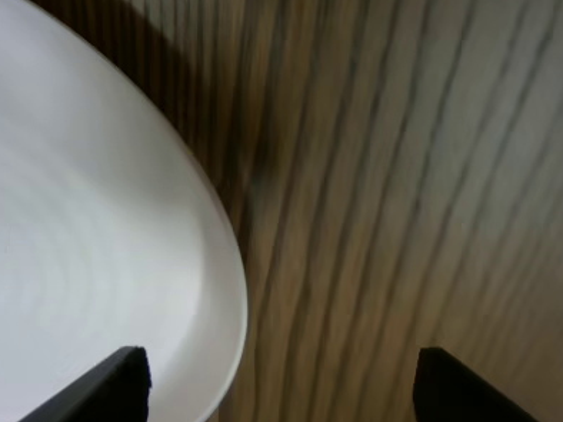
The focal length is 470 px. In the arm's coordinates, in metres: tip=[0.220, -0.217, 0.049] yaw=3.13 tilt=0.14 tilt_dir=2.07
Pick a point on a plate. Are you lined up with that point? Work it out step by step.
Plate: at (29, 246)
Where the gripper would land: (262, 223)
Offset right in the image ≈ -0.072 m
Offset up in the image ≈ -0.007 m
Image right, in the arm's axes = (cos(yaw), sin(yaw)) = (cos(3.13), sin(3.13)) = (-1.000, 0.012)
Image up, in the arm's axes = (-sin(yaw), cos(yaw)) = (-0.012, -1.000)
Move = offset right * image right + offset up * image up = -0.072 * (-1.000, 0.012) + (-0.007) * (-0.012, -1.000) = (0.072, 0.006) m
New position = tip + move = (0.220, -0.217) + (0.072, 0.006) = (0.292, -0.211) m
Distance to move = sqrt(0.072^2 + 0.006^2) = 0.072 m
Lined up (within 0.02 m)? 0.072 >= 0.02, so no
